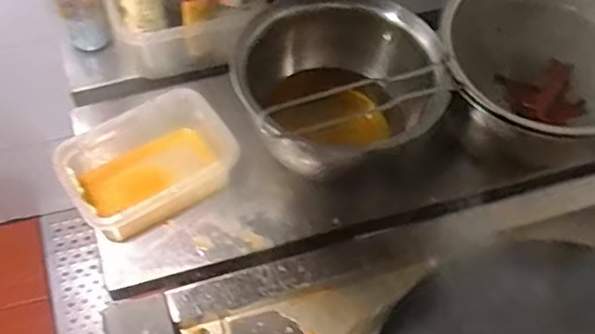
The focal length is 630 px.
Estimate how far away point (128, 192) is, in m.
0.774
